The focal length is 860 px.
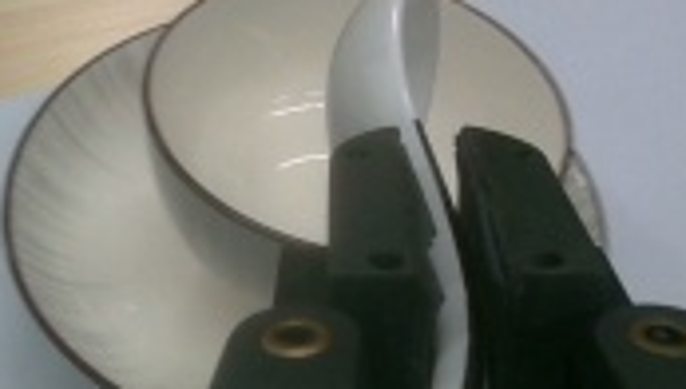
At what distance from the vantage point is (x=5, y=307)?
0.256 metres

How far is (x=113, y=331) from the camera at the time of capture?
9.79 inches

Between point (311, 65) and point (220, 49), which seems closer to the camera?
point (220, 49)

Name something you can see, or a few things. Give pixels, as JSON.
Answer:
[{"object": "white spoon", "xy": [394, 77]}]

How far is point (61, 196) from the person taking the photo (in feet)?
0.871

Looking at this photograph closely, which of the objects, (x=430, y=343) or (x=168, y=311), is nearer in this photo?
(x=430, y=343)

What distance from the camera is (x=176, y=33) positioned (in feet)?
0.783

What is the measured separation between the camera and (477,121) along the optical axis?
0.261 meters

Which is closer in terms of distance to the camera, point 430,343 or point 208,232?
point 430,343

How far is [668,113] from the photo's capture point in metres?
0.365

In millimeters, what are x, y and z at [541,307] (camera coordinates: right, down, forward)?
(18, 10, 78)

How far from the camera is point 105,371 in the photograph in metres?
0.216

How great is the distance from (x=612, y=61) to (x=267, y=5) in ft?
0.625

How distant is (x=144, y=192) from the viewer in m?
0.287

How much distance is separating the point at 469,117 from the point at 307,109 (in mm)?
51

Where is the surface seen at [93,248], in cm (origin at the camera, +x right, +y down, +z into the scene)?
(-7.6, 1.6, 26.3)

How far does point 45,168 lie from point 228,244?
0.087 meters
